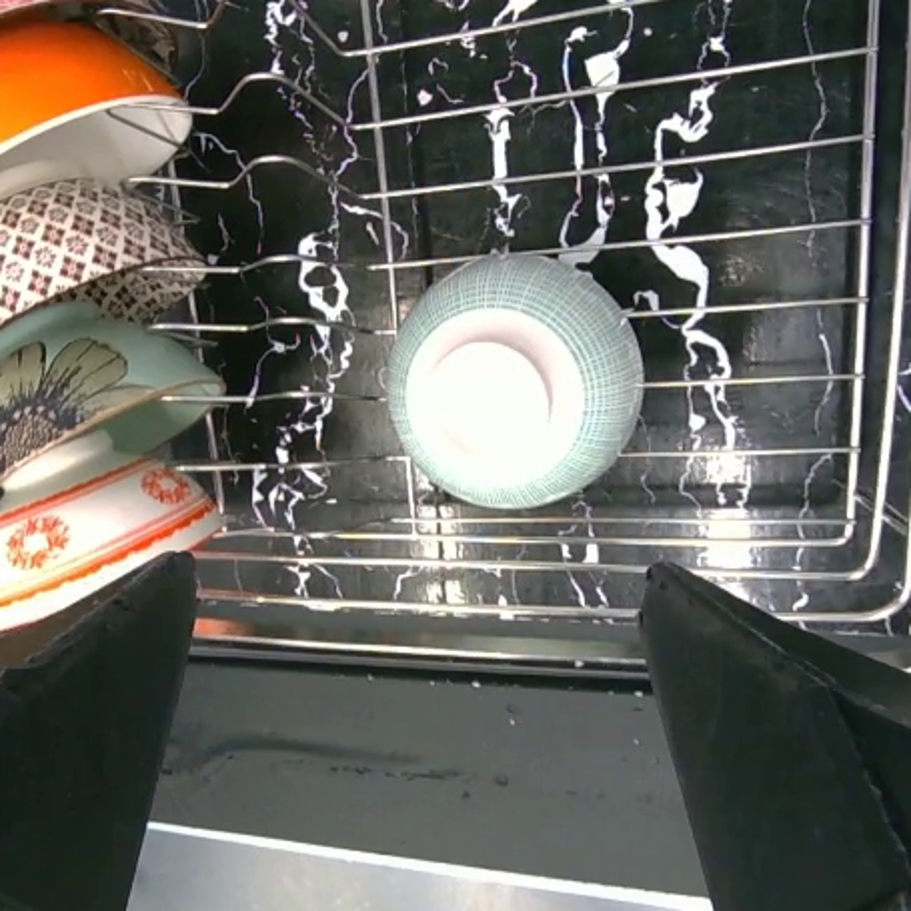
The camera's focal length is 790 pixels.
What's the straight distance from the orange bowl near column 33, row 105 over to the celadon green bowl near column 517, row 365? Use a full sentence.
Answer:
A straight line from the orange bowl near column 33, row 105 to the celadon green bowl near column 517, row 365 would be 193mm long.
Determine the physical width of the celadon green bowl near column 517, row 365. Use a full sentence.
Answer:
The celadon green bowl near column 517, row 365 is approximately 104mm in width.
What is the depth value of the celadon green bowl near column 517, row 365? Use a full sentence.
Answer:
The celadon green bowl near column 517, row 365 is at a depth of 288mm.
